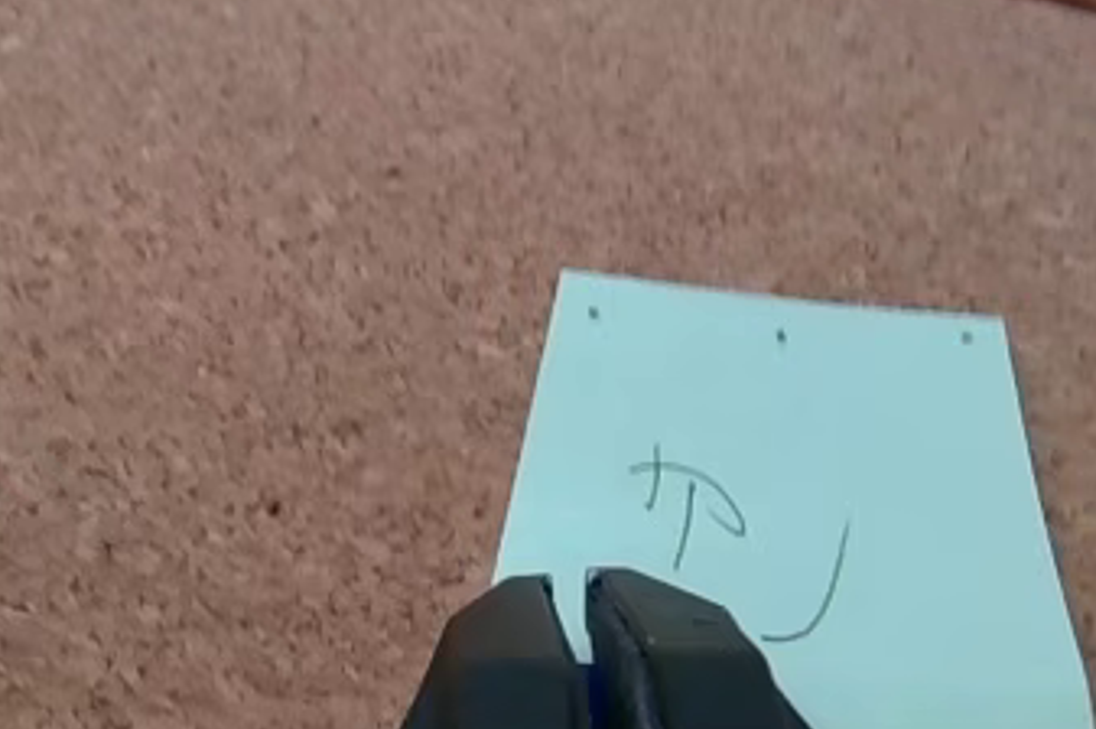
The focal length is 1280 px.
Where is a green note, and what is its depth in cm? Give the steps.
Location: (814, 577)
Edge pixels: (497, 564), (1076, 628)
Span in pixels = √((1076 - 497)² + (628 - 564)²) = 583 px
Real span ≈ 5.5 cm
Depth = focal length · real span / span in pixels = 1280 · 5.5 / 583 = 12.1 cm
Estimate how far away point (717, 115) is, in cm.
18.0
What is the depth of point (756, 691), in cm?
8.0
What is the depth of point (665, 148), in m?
0.173
